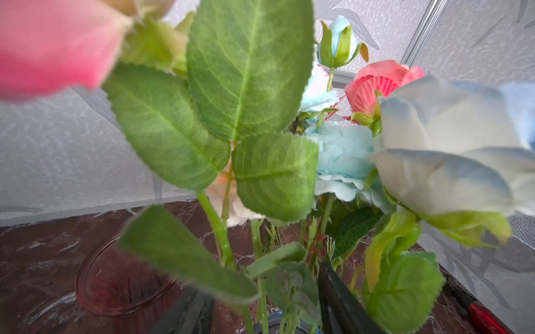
Query: How far left/right, up/down and in/out from the fingertips is the red vase? In centimetres, please. No need to be exact. Spell it out.
Result: Left: seventeen centimetres / down: eleven centimetres / forward: seven centimetres.
Query: How far are the tips of the gripper jaws from the bouquet? In centimetres, please. No need to be exact. Spell it out.
Result: Eight centimetres.
